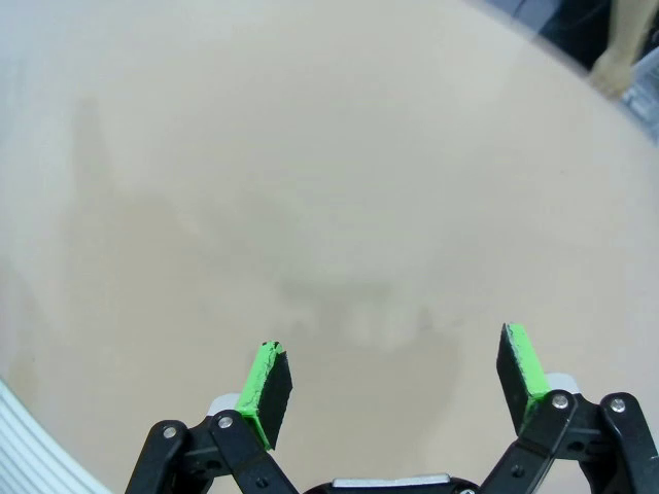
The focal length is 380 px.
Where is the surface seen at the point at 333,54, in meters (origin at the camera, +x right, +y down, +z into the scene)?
(0.008, -0.198, 0.329)

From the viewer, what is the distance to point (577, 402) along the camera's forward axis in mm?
76

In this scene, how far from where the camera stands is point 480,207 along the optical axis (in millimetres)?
290

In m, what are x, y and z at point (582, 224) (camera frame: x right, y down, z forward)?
(0.235, -0.030, 0.285)

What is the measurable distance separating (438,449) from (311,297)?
15.4 cm

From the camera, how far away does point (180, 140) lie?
0.315 metres

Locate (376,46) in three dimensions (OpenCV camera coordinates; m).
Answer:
(0.051, -0.208, 0.328)

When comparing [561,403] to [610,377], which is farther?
[610,377]

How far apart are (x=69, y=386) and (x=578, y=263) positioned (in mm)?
466

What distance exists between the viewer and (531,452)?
64 mm

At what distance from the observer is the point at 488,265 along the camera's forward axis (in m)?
0.281

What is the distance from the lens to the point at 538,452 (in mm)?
64

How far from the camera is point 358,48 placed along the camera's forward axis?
32.9 cm

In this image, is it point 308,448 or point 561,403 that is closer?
point 561,403

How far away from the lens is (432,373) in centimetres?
26.6

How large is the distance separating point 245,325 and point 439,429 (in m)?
0.169

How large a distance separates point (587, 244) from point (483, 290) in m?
0.119

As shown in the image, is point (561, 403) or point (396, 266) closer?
point (561, 403)

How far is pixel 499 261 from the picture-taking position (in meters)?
0.281

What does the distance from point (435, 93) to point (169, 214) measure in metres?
0.261

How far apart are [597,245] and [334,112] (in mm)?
271
